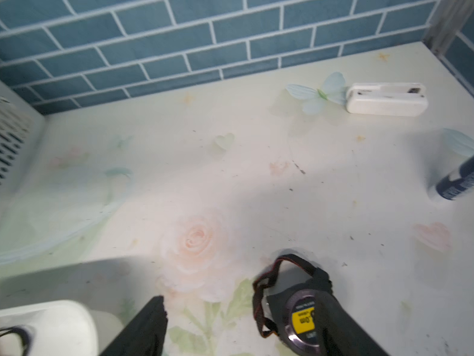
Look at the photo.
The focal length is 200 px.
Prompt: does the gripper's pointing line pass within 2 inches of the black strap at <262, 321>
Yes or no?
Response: no

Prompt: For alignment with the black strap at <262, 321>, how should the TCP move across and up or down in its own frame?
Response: 1.1 inches to the right, 4.5 inches down

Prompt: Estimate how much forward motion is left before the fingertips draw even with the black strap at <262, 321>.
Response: 2.5 inches

